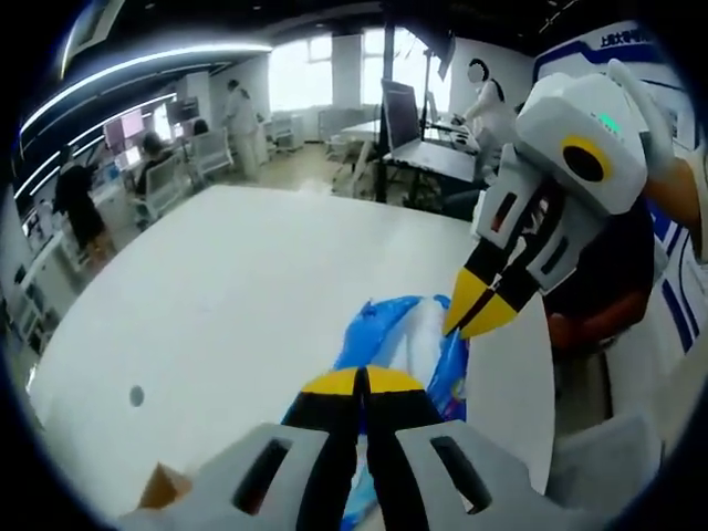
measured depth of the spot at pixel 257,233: 52.2 centimetres
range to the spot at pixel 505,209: 12.0 centimetres
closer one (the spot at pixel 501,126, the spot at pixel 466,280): the spot at pixel 466,280
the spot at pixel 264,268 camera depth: 43.0 centimetres
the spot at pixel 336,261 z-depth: 44.8 centimetres
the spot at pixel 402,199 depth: 228.7 centimetres
